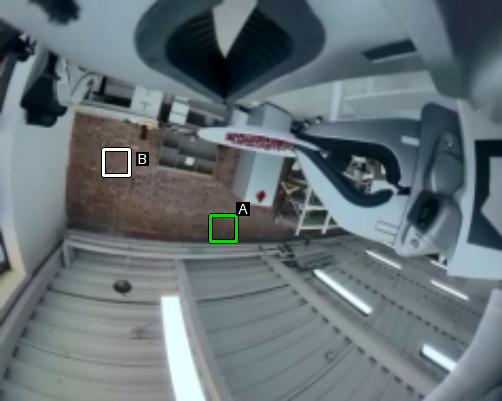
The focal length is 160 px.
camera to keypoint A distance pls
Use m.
2.9 m

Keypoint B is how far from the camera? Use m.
1.7 m

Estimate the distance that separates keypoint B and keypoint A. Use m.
2.1 m

